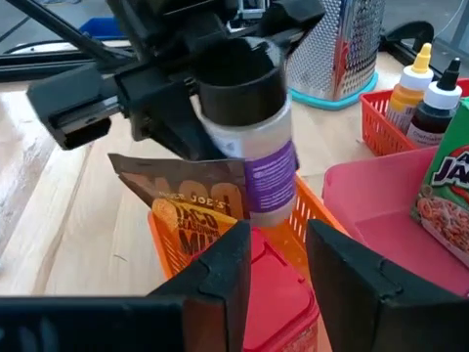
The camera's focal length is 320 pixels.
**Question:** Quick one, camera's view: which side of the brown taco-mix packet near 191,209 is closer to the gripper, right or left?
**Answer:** right

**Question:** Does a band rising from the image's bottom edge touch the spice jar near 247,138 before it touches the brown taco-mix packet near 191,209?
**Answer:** no

